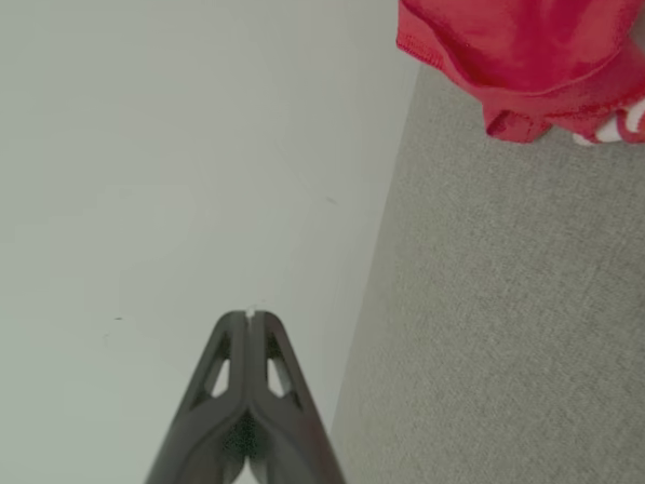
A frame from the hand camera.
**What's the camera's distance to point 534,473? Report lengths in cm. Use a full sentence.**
Along the camera's viewing axis, point 534,473 is 19.5 centimetres out.

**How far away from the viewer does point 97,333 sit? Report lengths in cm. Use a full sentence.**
The camera sees point 97,333 at a depth of 42.1 centimetres.

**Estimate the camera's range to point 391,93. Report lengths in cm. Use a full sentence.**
The distance between the lens and point 391,93 is 40.4 centimetres.

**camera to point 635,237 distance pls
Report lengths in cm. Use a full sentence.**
The range from the camera to point 635,237 is 16.0 centimetres.

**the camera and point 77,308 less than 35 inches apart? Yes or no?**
Yes.

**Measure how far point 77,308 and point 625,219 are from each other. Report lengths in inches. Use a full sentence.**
As the crow flies, point 77,308 to point 625,219 is 15.0 inches.

